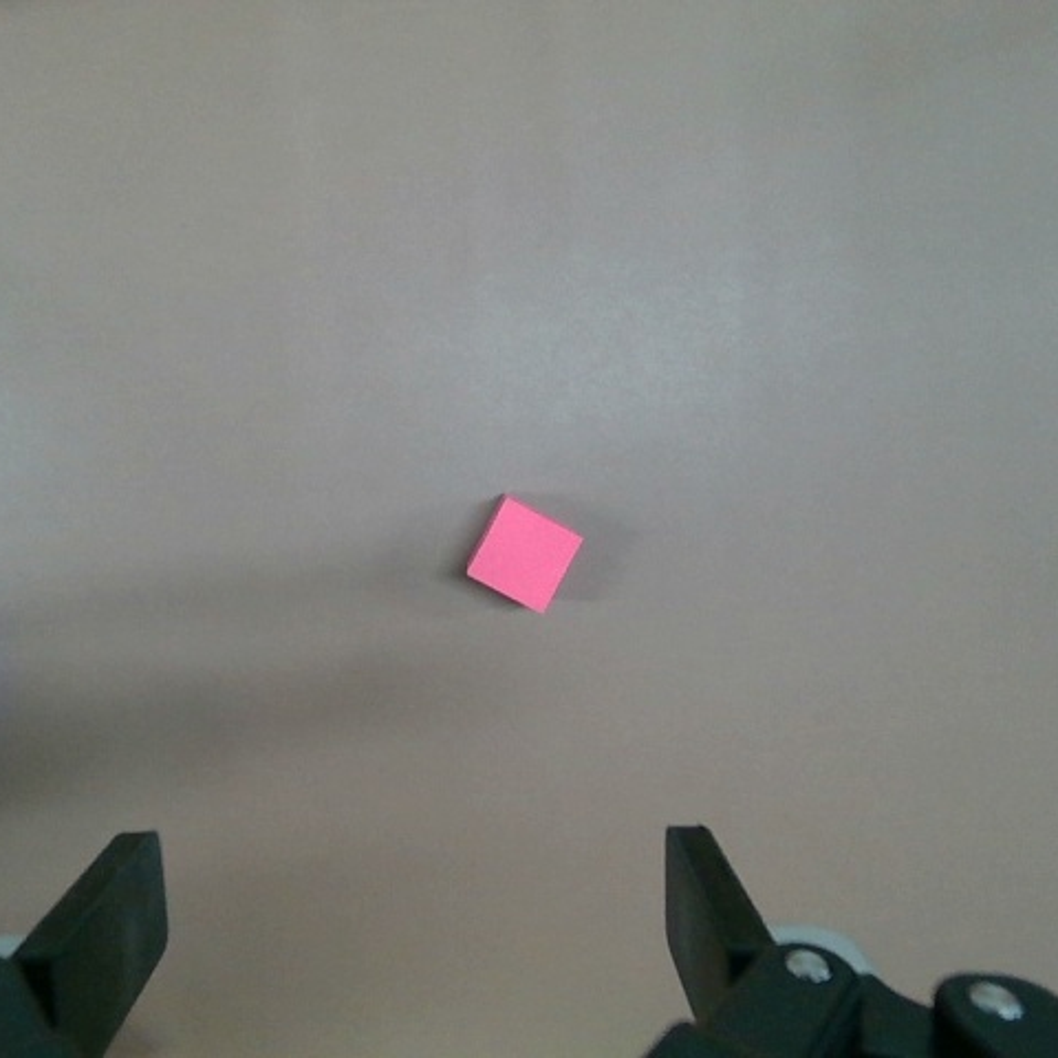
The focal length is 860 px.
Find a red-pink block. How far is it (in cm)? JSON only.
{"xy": [523, 556], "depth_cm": 58.4}
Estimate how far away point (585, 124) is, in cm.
61.0
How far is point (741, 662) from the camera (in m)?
0.650
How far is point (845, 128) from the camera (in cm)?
61.1
